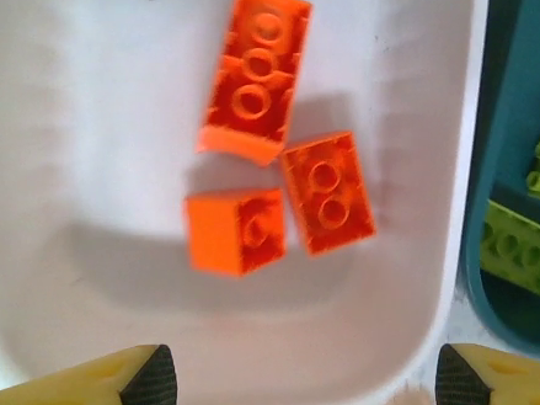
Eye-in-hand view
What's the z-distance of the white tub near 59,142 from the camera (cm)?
20.6 centimetres

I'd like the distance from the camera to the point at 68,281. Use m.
0.216 metres

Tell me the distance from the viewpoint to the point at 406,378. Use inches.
6.9 inches

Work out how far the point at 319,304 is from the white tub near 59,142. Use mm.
136 millimetres

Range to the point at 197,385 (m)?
0.182 metres

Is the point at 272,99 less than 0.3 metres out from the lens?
Yes

